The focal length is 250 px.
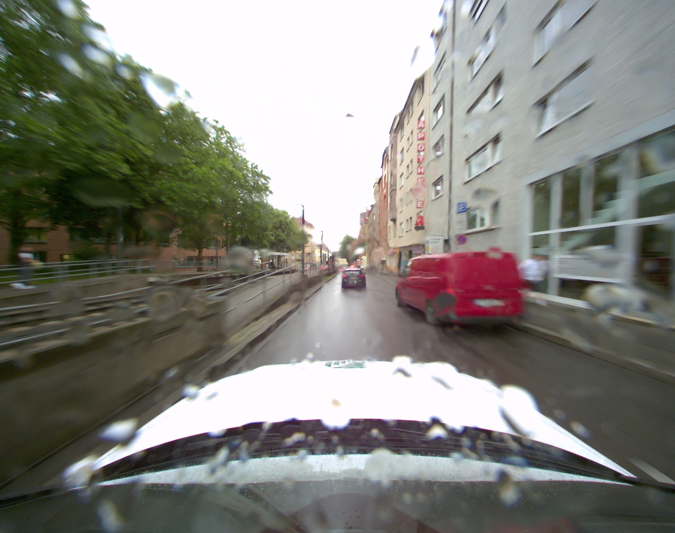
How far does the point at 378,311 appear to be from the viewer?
8236mm

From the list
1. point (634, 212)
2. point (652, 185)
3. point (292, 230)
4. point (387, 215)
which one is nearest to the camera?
point (652, 185)

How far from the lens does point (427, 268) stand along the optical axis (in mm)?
6563

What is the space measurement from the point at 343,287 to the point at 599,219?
12.5 metres

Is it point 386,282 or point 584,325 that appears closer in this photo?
point 584,325

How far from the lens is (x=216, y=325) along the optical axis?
160 inches

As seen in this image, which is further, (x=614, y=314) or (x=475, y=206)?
(x=475, y=206)

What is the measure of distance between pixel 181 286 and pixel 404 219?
2140 centimetres

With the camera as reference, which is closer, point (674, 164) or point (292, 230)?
point (674, 164)

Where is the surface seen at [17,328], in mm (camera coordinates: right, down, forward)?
(-8364, 1619, 6513)

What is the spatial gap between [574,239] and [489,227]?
4140mm

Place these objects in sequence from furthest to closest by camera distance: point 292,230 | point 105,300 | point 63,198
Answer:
point 292,230
point 63,198
point 105,300

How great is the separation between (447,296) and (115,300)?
1357 centimetres

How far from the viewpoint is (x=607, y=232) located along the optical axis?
712cm

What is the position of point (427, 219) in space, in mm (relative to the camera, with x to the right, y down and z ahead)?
(6610, -3501, 19455)

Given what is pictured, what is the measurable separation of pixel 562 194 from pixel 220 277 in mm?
24166

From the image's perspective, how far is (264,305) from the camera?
7.44 m

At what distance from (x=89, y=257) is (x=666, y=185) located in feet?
126

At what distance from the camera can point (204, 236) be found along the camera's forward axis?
107 feet

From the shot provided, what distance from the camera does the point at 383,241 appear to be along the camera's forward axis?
4449 cm

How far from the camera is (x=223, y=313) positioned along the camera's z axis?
4262 millimetres

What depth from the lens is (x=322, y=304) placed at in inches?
386

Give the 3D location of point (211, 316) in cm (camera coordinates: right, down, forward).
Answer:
(-204, 79, 396)
